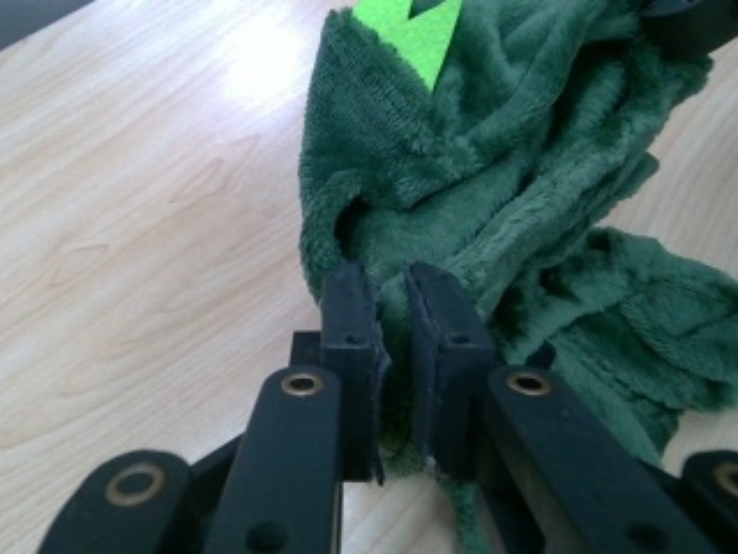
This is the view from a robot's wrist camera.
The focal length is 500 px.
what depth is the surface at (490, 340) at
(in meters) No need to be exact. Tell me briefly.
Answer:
From the viewpoint of this photo, the surface at (490, 340) is 0.08m away.
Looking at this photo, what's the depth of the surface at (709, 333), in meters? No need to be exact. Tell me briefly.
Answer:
The camera sees the surface at (709, 333) at a depth of 0.18m.
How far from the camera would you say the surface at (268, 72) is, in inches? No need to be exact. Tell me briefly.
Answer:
In this image, the depth of the surface at (268, 72) is roughly 12in.
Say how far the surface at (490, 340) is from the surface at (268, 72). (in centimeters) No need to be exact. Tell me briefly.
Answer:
The surface at (490, 340) and the surface at (268, 72) sit about 27cm from each other.
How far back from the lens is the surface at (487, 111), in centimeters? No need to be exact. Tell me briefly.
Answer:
From the viewpoint of this photo, the surface at (487, 111) is 12cm away.
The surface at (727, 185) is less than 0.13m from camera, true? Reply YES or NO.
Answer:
NO
